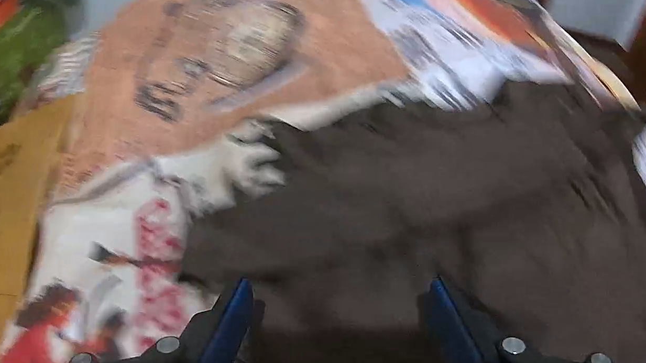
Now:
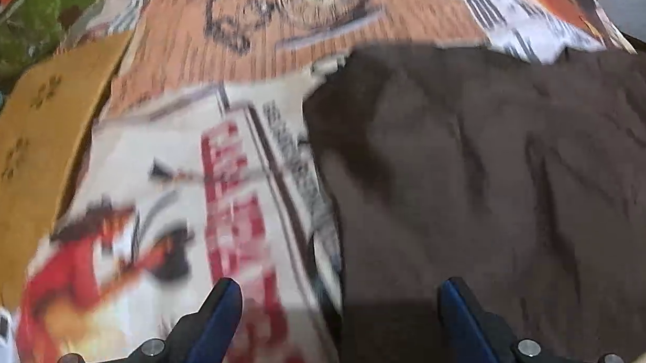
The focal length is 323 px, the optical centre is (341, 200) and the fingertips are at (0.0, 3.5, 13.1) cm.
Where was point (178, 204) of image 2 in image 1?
[116, 288]
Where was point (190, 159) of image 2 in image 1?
[125, 240]
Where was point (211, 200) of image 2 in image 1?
[144, 284]
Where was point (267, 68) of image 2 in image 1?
[196, 137]
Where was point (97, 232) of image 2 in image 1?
[51, 316]
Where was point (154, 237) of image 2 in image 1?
[98, 322]
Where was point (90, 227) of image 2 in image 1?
[45, 311]
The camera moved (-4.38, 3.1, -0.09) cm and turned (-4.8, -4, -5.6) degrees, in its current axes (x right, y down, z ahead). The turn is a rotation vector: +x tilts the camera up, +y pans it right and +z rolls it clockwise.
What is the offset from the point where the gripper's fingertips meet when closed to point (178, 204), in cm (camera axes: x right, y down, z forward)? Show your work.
Same point in image 1: (116, 288)
Lens distortion: too large to triangulate
Depth ≈ 21.3 cm
Right of the camera ≈ -11.8 cm
Down from the camera ≈ 0.2 cm
Offset = (right, down, depth) - fingertips = (-11.8, 0.2, 21.3) - (0.0, 3.5, 13.1) = (-11.8, -3.3, 8.2) cm
Between the fingers? no
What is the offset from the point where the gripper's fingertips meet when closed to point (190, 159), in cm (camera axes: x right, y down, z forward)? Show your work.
Same point in image 1: (125, 240)
Lens distortion: too large to triangulate
Depth ≈ 25.6 cm
Right of the camera ≈ -13.1 cm
Down from the camera ≈ -3.6 cm
Offset = (right, down, depth) - fingertips = (-13.1, -3.6, 25.6) - (0.0, 3.5, 13.1) = (-13.1, -7.1, 12.5) cm
Between the fingers? no
